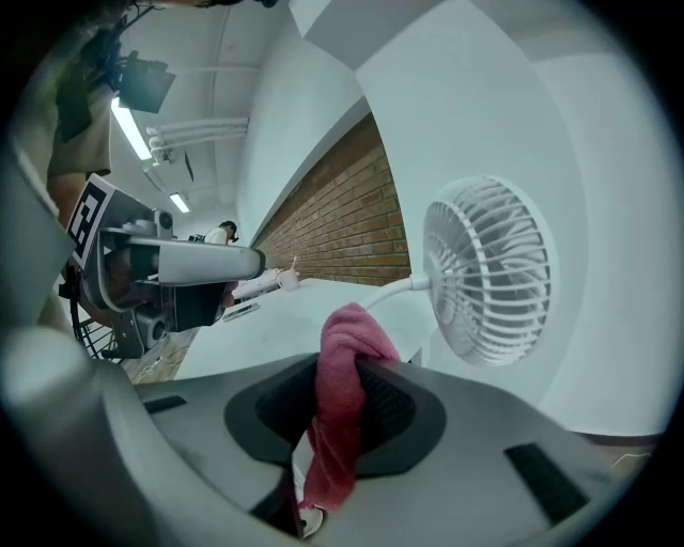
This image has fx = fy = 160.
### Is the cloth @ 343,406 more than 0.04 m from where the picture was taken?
Yes.

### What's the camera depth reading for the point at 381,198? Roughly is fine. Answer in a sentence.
I'd say 0.65 m.

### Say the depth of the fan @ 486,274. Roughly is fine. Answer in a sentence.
I'd estimate 0.06 m.

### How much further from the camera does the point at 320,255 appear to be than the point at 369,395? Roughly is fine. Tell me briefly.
Approximately 1.14 m.

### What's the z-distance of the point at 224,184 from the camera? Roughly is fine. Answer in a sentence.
I'd say 2.94 m.

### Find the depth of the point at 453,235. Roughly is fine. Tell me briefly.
Depth: 0.09 m.

